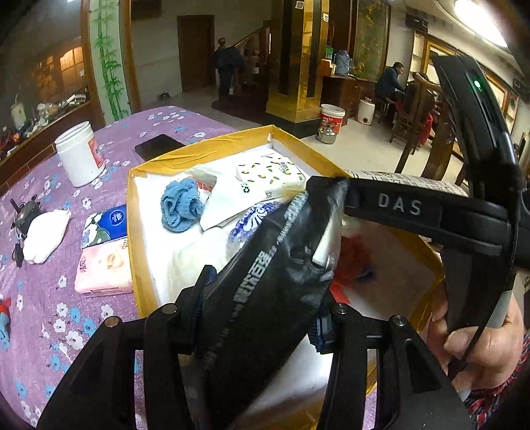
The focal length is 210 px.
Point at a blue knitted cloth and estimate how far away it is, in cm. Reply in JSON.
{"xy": [181, 208], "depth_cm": 19.3}
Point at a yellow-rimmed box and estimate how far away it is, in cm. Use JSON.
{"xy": [199, 155], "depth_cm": 28.7}
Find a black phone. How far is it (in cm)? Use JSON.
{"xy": [159, 146], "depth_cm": 37.0}
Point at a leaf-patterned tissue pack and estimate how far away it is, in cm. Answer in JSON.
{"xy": [272, 175], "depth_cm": 23.9}
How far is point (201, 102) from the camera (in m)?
3.296
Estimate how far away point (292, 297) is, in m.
0.077
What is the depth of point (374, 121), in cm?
294.5
